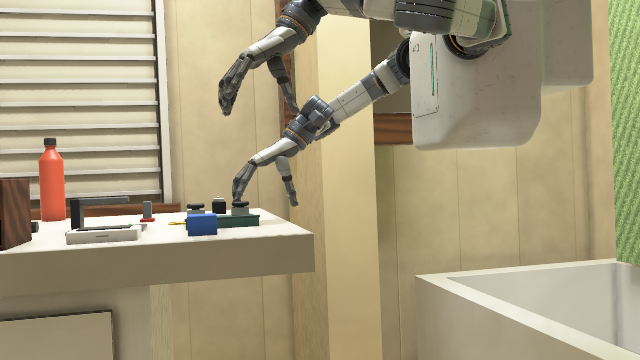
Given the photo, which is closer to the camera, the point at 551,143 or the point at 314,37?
the point at 314,37

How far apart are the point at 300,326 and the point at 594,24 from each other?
190.5 centimetres

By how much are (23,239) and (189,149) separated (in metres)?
1.31

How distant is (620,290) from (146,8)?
2266mm

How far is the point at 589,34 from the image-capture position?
1.12 metres

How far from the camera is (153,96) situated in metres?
2.20

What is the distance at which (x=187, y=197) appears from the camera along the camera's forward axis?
2223 mm

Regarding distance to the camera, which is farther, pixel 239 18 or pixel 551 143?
pixel 551 143

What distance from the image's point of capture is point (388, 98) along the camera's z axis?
2128 mm

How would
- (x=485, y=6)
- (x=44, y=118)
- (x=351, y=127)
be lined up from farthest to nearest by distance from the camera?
(x=44, y=118), (x=351, y=127), (x=485, y=6)

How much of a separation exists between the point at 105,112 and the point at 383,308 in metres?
1.41

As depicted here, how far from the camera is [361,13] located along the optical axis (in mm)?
832

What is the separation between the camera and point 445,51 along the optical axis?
1.08 meters

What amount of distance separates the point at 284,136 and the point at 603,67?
1.95 m

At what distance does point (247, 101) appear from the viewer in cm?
227.5

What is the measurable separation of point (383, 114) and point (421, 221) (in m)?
0.58

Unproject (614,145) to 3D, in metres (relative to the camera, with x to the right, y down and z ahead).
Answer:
(1.170, -0.137, 2.187)

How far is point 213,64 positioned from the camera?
7.362 ft

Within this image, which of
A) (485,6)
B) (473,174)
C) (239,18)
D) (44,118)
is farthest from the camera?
(473,174)

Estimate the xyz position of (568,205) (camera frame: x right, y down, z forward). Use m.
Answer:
(1.179, 0.121, 2.612)

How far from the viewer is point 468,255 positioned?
8.197ft

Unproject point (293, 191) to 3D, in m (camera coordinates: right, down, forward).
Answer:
(-0.056, 0.024, 1.160)

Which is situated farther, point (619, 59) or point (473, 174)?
point (473, 174)
